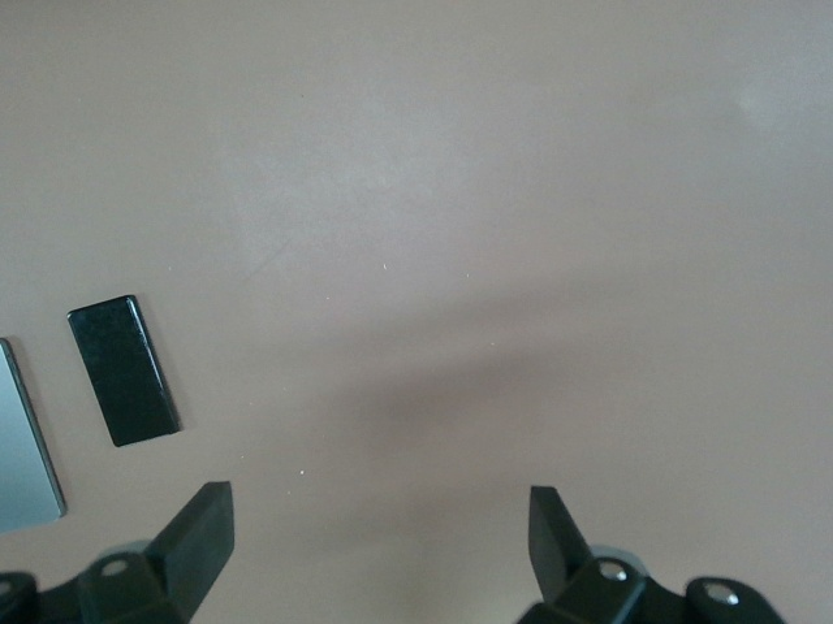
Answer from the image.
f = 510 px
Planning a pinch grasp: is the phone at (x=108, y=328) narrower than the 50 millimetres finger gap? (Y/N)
N
